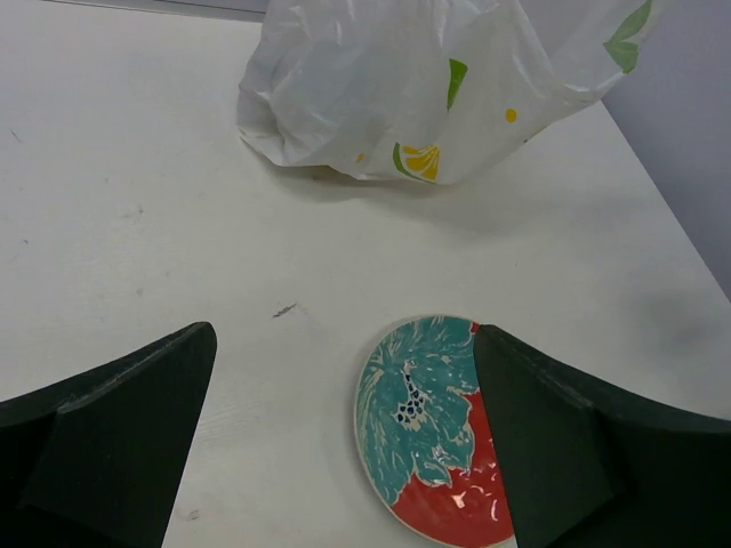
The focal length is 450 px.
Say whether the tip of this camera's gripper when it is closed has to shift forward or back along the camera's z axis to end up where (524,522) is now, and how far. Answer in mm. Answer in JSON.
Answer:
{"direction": "back", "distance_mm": 45}

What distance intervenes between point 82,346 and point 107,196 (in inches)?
5.86

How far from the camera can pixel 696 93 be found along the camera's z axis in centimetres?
73.1

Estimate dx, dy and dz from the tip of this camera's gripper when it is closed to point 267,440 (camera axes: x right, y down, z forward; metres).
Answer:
(-0.073, 0.118, 0.228)

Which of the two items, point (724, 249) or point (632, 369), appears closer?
point (632, 369)

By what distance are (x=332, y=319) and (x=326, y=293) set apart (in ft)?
0.090

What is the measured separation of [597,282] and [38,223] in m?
0.640

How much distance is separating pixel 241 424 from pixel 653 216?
0.698m

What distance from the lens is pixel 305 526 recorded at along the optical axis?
35.8cm

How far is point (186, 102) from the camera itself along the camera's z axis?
50.4cm

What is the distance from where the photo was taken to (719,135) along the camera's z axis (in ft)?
2.343

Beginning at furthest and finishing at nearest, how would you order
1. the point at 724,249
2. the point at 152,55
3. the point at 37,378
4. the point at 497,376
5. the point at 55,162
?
1. the point at 724,249
2. the point at 152,55
3. the point at 55,162
4. the point at 37,378
5. the point at 497,376

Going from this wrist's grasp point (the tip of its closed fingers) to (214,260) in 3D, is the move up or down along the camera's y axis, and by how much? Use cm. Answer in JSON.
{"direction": "up", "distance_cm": 3.6}

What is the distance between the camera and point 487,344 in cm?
13.3

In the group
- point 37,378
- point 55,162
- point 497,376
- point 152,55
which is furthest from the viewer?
point 152,55

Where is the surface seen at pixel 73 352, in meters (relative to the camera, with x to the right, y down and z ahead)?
(-0.233, 0.058, 0.358)

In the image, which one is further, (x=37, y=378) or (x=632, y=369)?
(x=632, y=369)

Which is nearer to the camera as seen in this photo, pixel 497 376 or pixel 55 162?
pixel 497 376

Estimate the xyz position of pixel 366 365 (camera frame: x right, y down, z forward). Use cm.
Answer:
(0.5, 7.8, 40.9)

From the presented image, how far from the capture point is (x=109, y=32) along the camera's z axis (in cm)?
51.6

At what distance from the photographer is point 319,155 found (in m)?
0.446

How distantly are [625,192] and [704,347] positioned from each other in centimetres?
26.1

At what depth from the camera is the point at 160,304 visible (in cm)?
39.7

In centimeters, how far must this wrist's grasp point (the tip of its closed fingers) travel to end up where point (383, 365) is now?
28.2

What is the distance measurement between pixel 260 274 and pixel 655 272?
567 mm

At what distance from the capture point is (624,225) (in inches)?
26.40

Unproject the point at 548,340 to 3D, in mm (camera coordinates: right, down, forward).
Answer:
(221, 70, 523)
